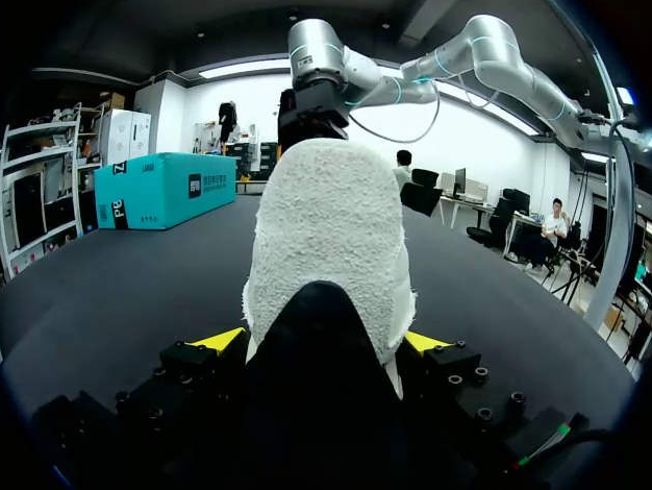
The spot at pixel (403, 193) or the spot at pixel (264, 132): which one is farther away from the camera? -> Farther: the spot at pixel (264, 132)
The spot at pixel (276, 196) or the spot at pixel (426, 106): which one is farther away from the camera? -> Farther: the spot at pixel (426, 106)
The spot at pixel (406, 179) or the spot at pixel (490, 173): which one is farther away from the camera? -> Farther: the spot at pixel (490, 173)
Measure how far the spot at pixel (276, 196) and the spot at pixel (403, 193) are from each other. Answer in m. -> Roughly 2.11 m.
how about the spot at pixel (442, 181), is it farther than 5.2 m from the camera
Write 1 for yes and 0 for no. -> 0
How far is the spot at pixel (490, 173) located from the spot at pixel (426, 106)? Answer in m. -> The distance is about 1.65 m.
